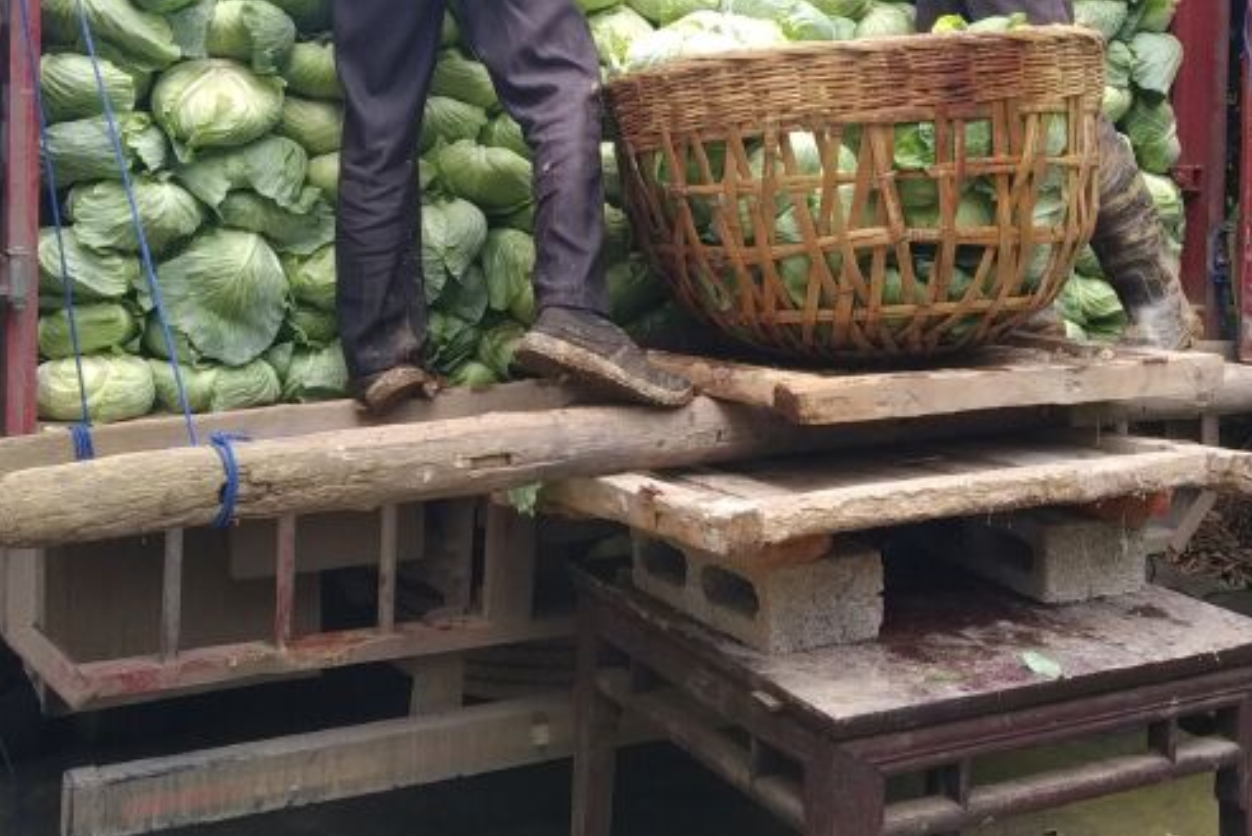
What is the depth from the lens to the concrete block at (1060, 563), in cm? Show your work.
Edge pixels: (954, 556), (1147, 556)
Physical size across the view ~ 34.8 cm
Size in the image = 1147 - 954 = 193 px
Focal length ~ 1770 px
Depth = focal length * physical size / size in the image = 1770 * 34.8 / 193 = 319.2 cm
